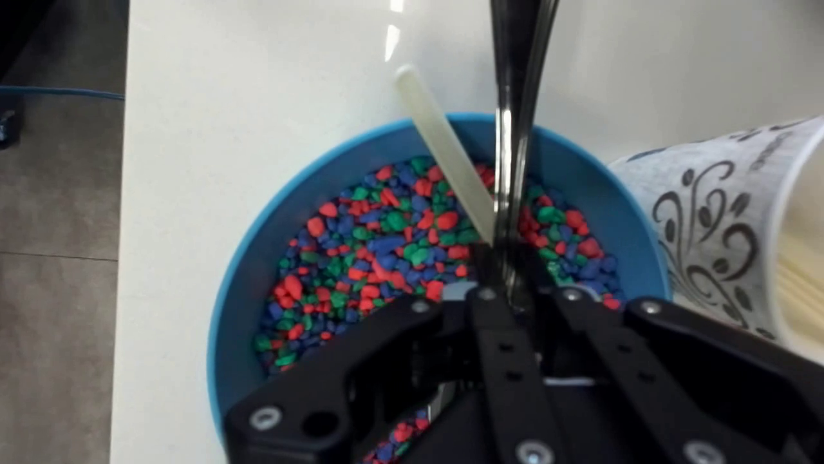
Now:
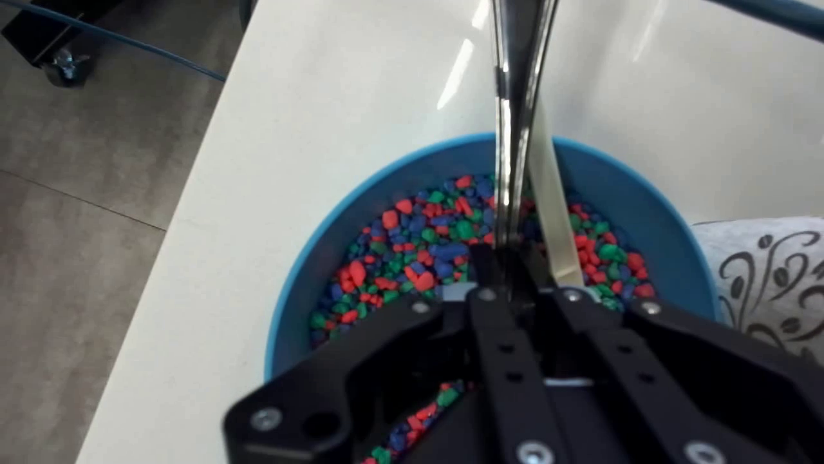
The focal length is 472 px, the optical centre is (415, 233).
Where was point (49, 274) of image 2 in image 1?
[53, 335]
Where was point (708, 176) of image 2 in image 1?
[635, 104]
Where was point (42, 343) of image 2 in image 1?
[70, 400]
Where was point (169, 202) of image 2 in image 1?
hidden
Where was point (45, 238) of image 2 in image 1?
[36, 302]
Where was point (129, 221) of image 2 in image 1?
[111, 263]
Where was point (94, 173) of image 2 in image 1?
[61, 227]
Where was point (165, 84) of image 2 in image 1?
[101, 118]
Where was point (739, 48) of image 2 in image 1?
out of view
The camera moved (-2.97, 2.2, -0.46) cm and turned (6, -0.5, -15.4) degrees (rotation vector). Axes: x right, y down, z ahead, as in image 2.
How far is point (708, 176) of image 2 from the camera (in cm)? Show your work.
In image 1: (635, 104)
Lens distortion: small
Corrected for the turn = (635, 104) rotated by (-6, 0.5, 15.4) degrees = (656, 217)
Parallax in x = 656 - 708 = -52 px
Pixels from centre = 656 - 415 = 241 px
Depth = (focal length * move right - pixels from centre * move ahead) / parallax = (472 * (-2.97) - 241 * (-0.46)) / (-52) = (-1401.84 - (-110.86)) / (-52) = -1290.98 / (-52) = 24.8 cm
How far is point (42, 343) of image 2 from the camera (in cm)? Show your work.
In image 1: (70, 400)
Lens distortion: small
Corrected for the turn = (70, 400) rotated by (-6, 0.5, 15.4) degrees = (26, 354)
Parallax in x = 26 - 42 = -16 px
Pixels from centre = 26 - 415 = -389 px
Depth = (focal length * move right - pixels from centre * move ahead) / parallax = (472 * (-2.97) - (-389) * (-0.46)) / (-16) = (-1401.84 - 178.94) / (-16) = -1580.78 / (-16) = 98.8 cm
